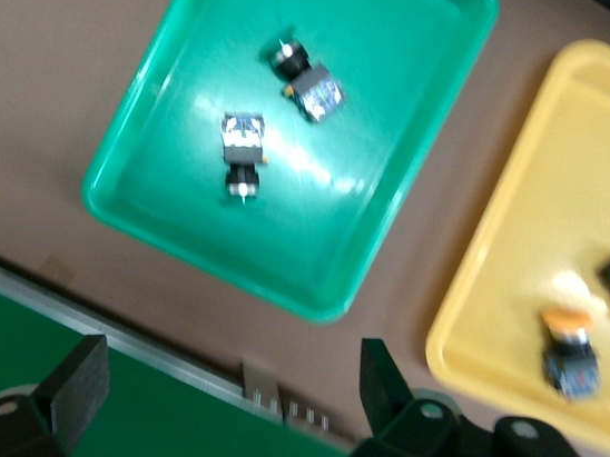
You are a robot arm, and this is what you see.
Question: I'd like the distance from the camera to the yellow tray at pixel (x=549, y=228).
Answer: 411 millimetres.

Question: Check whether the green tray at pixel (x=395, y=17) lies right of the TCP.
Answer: Yes.

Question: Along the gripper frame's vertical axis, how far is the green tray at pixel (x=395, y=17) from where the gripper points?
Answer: Up 191 millimetres.

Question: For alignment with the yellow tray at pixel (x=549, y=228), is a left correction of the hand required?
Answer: No.

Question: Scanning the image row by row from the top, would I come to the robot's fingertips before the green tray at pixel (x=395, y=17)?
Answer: No.

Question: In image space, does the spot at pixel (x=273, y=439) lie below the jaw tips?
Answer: Yes.

